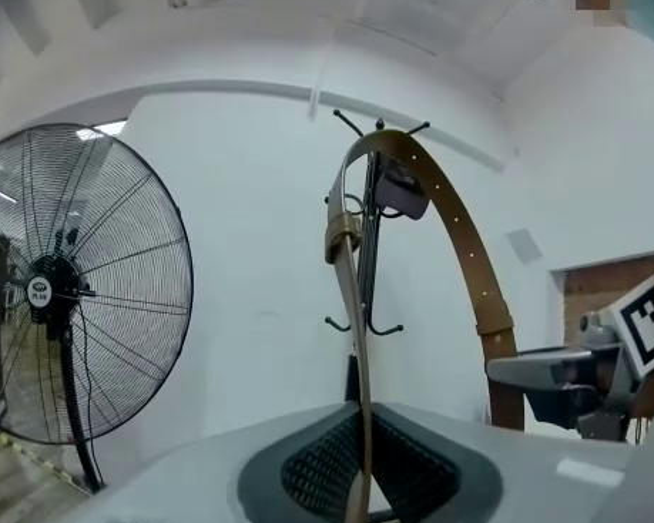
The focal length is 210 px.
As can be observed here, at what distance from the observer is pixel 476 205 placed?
112.2 centimetres

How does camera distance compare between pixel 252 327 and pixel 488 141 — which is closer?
pixel 252 327

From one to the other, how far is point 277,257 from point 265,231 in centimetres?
11.6

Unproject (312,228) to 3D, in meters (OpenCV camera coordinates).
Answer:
(-0.059, -0.135, 0.900)

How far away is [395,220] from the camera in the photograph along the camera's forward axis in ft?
3.199

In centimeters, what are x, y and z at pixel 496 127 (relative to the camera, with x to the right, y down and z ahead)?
(132.0, -118.2, 134.8)

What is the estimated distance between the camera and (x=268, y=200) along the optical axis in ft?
2.971

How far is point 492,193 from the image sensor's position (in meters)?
1.178

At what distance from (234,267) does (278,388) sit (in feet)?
1.587

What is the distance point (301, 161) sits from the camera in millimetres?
979

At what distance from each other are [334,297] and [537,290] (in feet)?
4.116

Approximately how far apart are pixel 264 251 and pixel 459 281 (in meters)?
0.918

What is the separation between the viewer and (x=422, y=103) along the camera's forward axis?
1.210 meters

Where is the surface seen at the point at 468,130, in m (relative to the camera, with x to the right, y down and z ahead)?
(0.934, -0.968, 1.236)

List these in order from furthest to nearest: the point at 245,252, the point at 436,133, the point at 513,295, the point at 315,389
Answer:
1. the point at 436,133
2. the point at 513,295
3. the point at 245,252
4. the point at 315,389

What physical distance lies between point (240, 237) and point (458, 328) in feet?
3.462

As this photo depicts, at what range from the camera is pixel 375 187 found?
58.2 centimetres

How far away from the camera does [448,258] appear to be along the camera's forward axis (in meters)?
0.972

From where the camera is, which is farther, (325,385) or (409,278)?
(409,278)

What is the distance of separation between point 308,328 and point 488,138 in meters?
1.782

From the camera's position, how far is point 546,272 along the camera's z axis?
905 millimetres

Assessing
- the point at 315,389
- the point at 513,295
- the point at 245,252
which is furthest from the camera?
the point at 513,295

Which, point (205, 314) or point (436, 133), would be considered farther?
point (436, 133)
